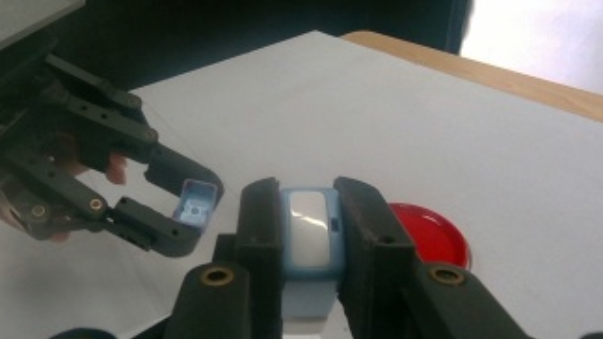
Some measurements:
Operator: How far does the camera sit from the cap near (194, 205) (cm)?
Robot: Around 19.3 cm.
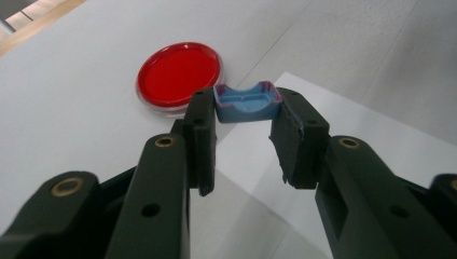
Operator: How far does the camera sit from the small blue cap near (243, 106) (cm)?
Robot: Around 8.3 cm.
